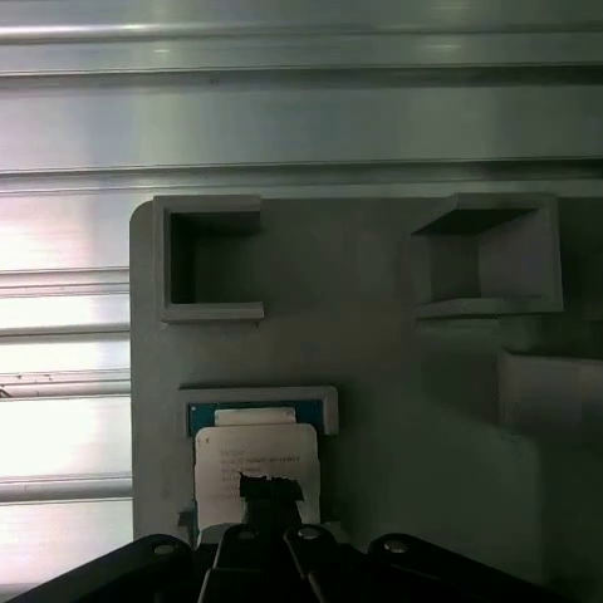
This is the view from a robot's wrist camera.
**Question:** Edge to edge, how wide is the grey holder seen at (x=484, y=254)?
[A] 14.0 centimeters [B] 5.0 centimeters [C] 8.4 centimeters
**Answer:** B

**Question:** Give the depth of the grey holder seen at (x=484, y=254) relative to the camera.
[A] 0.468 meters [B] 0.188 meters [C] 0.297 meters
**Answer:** B

